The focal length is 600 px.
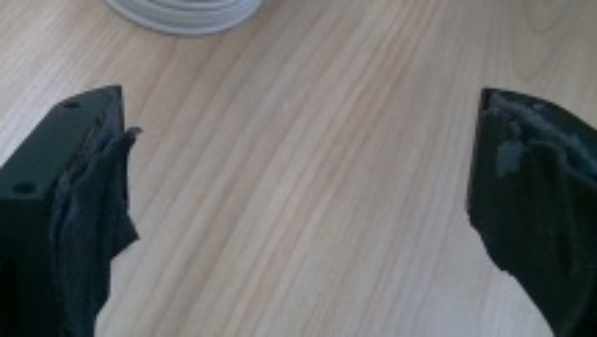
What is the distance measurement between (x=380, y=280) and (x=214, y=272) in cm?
5.4

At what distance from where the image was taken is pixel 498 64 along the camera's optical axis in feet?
0.834

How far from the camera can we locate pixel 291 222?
196 mm

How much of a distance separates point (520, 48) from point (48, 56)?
19.2 centimetres

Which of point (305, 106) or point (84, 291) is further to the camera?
point (305, 106)

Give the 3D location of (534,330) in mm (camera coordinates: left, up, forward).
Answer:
(-77, -52, 209)

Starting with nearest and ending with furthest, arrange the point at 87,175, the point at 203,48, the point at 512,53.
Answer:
the point at 87,175
the point at 203,48
the point at 512,53

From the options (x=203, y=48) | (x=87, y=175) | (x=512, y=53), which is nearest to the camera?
(x=87, y=175)

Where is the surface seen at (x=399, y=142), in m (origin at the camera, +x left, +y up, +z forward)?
(-0.036, 0.010, 0.222)

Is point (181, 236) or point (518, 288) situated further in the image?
point (518, 288)

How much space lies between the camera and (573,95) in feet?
0.855

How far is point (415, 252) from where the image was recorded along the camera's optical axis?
0.677 feet

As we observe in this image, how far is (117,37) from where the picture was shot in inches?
7.94

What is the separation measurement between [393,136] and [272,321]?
8.2 centimetres

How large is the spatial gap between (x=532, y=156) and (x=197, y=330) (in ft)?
0.405

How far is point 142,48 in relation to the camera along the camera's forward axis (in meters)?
0.203

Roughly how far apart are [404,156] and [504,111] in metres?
0.139

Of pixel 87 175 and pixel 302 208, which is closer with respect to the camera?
pixel 87 175

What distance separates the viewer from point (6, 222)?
0.068m

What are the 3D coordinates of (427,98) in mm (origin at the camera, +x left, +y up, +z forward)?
(-49, 28, 235)

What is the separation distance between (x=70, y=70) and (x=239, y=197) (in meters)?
0.070

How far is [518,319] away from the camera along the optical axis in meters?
0.209

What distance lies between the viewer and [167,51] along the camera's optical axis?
0.674 feet
